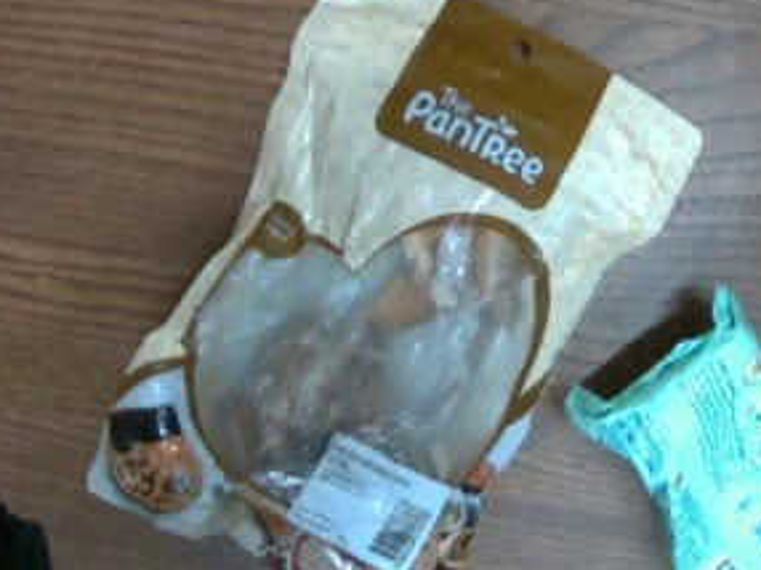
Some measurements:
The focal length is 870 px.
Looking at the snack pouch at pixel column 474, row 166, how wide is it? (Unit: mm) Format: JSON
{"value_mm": 131}

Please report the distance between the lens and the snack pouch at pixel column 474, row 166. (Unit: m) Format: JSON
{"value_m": 0.307}

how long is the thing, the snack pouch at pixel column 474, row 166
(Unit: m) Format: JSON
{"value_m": 0.218}

